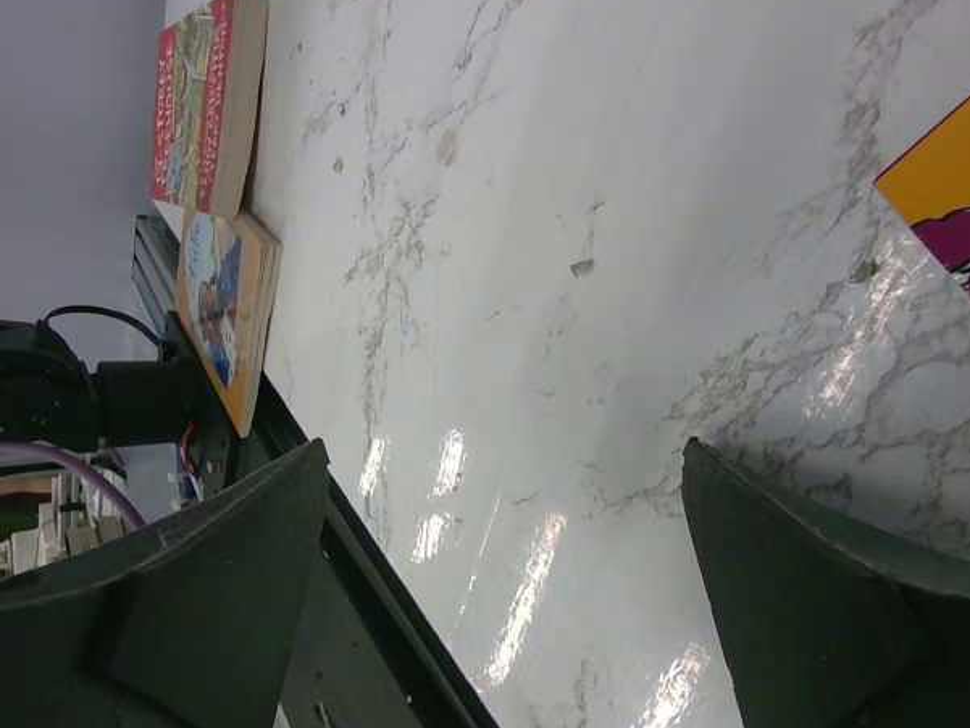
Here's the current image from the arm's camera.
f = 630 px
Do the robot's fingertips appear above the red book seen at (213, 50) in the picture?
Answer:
no
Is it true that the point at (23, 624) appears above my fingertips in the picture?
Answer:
no
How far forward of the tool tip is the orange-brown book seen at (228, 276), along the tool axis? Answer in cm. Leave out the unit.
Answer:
23.1
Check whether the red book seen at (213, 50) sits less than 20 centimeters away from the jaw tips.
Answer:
no
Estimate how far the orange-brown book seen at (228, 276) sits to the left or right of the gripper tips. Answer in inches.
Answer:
7.1 to the left
